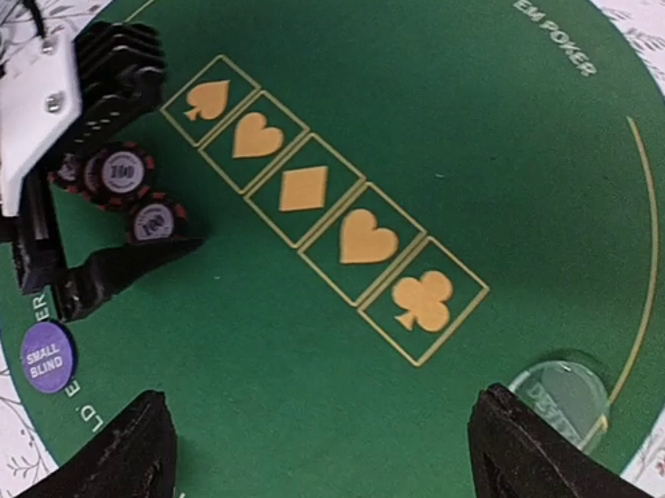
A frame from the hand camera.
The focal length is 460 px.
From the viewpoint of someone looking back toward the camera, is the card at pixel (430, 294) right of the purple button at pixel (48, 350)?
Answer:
no
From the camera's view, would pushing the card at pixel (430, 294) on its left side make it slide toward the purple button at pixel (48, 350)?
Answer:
no
